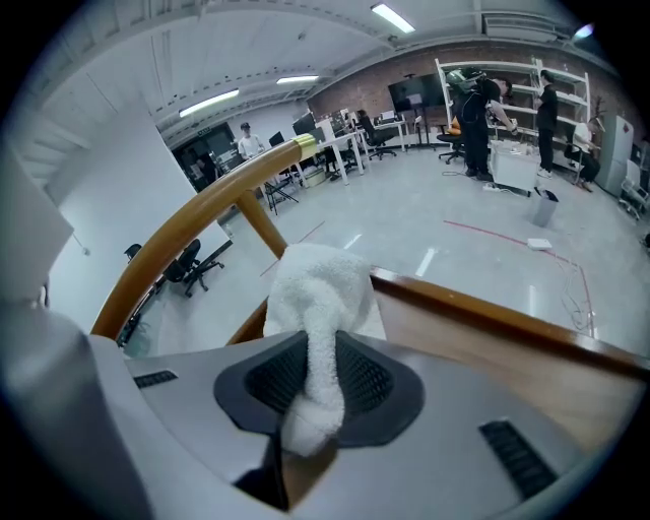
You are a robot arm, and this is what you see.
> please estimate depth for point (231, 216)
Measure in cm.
about 407.2 centimeters
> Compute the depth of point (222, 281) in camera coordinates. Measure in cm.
about 163.7 centimeters
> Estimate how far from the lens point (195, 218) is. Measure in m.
about 0.101 meters
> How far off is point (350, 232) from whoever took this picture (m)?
about 1.420 meters
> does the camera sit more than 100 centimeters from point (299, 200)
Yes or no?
yes
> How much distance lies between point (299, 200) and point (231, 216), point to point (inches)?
about 105.7 inches
